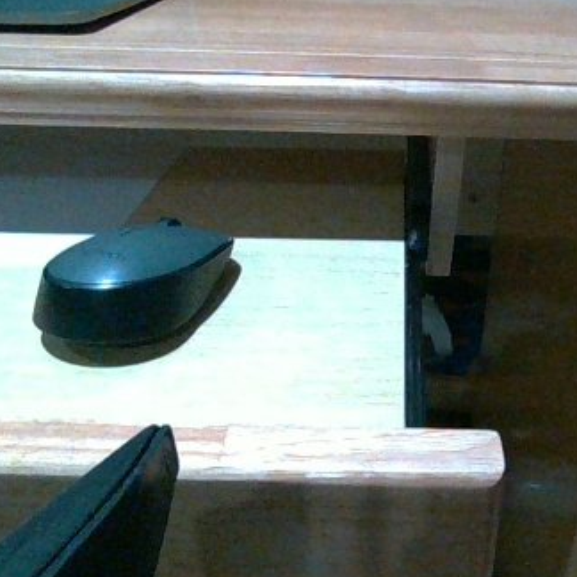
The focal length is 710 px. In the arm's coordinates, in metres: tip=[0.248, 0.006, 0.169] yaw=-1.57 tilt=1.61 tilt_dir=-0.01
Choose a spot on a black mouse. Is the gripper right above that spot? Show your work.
Black mouse: at (132, 284)
Going straight down, the gripper lands: below the image
Error right in the image ≈ -0.104 m
Error up in the image ≈ 0.154 m
Image right, in the arm's axes = (cos(yaw), sin(yaw)) = (cos(-1.57), sin(-1.57)) = (0.001, -1.000)
Image up, in the arm's axes = (-sin(yaw), cos(yaw)) = (1.000, 0.001)
Move = error right · image right + error up · image up = -0.104 · (0.001, -1.000) + 0.154 · (1.000, 0.001) = (0.154, 0.104) m
Target = tip + move = (0.248, 0.006) + (0.154, 0.104) = (0.402, 0.110) m
Distance to move = √(0.154² + 0.104²) = 0.186 m
Lined up (within 0.02 m)? 0.186 ≥ 0.02, so no
